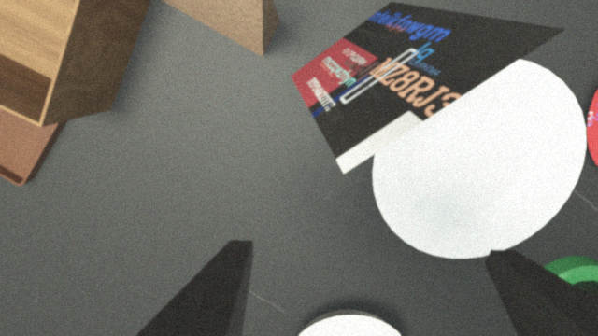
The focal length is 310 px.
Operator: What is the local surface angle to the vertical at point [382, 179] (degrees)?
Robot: 67°
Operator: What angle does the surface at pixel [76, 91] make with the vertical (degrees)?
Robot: 0°
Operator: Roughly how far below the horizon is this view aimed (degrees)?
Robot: 72°
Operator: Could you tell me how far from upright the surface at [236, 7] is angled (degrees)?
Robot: 12°
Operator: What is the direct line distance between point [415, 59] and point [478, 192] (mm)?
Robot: 195 mm
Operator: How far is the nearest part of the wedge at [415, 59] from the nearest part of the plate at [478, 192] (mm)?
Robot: 23 mm
